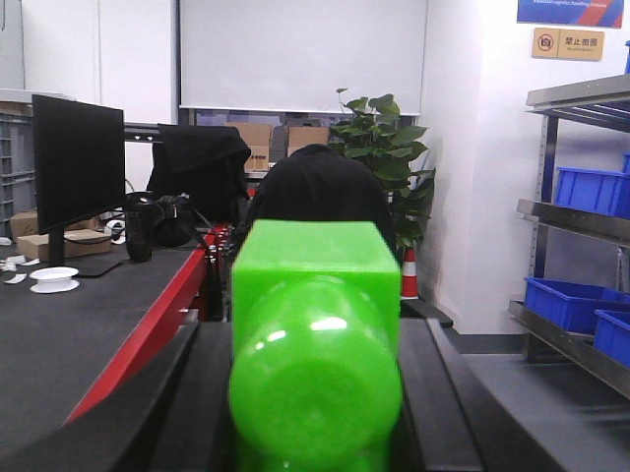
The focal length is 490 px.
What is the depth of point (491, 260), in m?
2.812
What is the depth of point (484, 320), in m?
2.876
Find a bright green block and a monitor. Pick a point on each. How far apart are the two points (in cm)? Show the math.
Bright green block: pixel (315, 295), depth ≈ 8.3 cm
Monitor: pixel (76, 161), depth ≈ 151.8 cm
Offset across the image ≈ 71.5 cm
Depth offset = 151.8 - 8.3 = 143.5 cm
Distance = √(offset across the image² + depth offset²) = √(71.5² + 143.5²) = 160.3 cm
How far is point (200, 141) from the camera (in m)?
2.367
